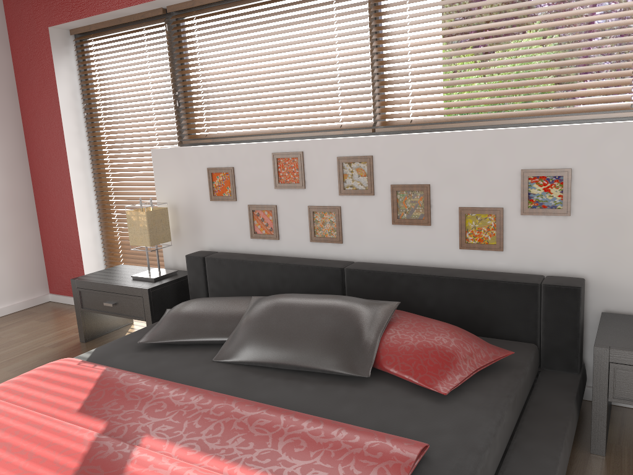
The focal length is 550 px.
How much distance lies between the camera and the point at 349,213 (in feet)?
9.41

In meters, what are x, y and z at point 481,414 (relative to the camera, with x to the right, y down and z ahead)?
(0.53, 0.57, 1.77)

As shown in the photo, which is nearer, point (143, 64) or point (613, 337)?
point (613, 337)

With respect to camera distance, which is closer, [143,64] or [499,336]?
[499,336]

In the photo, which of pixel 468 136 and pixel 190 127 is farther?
pixel 190 127

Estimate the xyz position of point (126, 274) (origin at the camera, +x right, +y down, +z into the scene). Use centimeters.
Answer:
(-121, 24, 350)

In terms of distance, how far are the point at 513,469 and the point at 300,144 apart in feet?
6.15

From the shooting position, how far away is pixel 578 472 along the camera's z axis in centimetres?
194

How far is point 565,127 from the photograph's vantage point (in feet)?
7.46

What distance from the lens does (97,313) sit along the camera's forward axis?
3.40 meters

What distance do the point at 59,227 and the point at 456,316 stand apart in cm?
328

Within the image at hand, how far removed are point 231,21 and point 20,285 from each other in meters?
2.70

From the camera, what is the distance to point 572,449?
6.81 ft

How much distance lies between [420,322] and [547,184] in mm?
820

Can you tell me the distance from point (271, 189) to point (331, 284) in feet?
2.24

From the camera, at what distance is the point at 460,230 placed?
2.57 metres

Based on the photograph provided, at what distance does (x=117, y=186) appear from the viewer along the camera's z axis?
4.14 metres

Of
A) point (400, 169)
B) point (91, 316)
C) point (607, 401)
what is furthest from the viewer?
point (91, 316)

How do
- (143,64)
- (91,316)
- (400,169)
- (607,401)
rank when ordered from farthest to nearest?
(143,64), (91,316), (400,169), (607,401)

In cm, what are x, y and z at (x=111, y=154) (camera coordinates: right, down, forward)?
(-155, -62, 415)

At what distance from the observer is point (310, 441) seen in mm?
1611

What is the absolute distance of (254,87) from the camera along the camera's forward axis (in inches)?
131

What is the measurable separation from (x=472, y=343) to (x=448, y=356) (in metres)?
0.14
